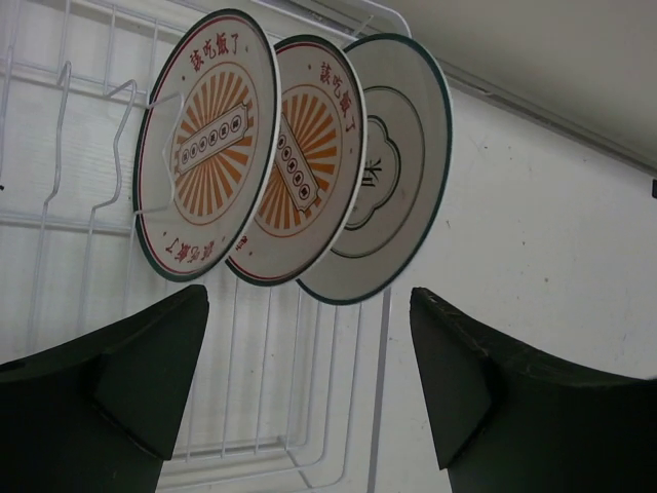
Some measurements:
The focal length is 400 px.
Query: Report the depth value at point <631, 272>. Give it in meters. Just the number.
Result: 0.686
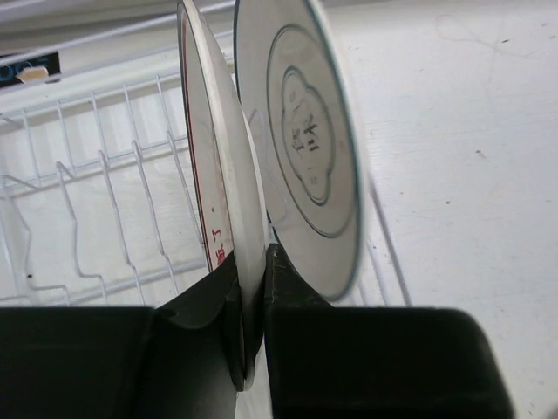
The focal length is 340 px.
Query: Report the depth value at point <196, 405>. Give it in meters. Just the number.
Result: 0.061
